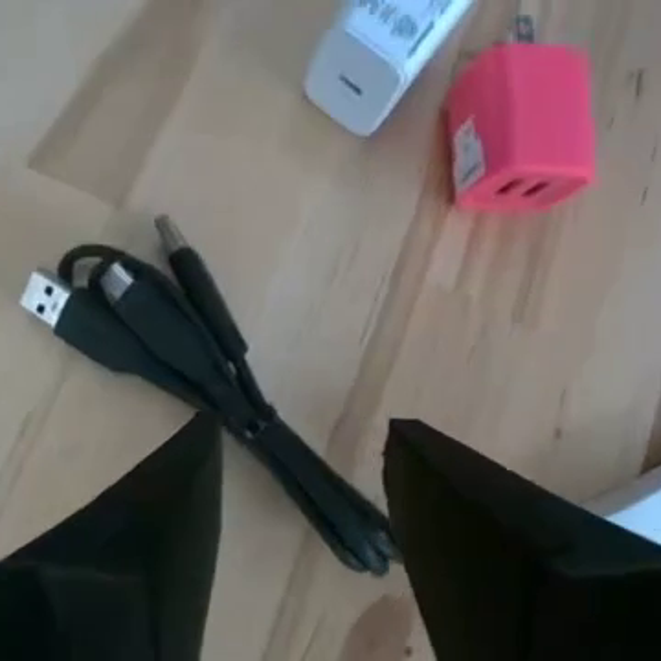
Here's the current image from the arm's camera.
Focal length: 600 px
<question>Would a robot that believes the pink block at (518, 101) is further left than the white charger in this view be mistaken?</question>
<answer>Yes.</answer>
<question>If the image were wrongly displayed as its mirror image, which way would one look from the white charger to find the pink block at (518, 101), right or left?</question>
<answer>Left.</answer>
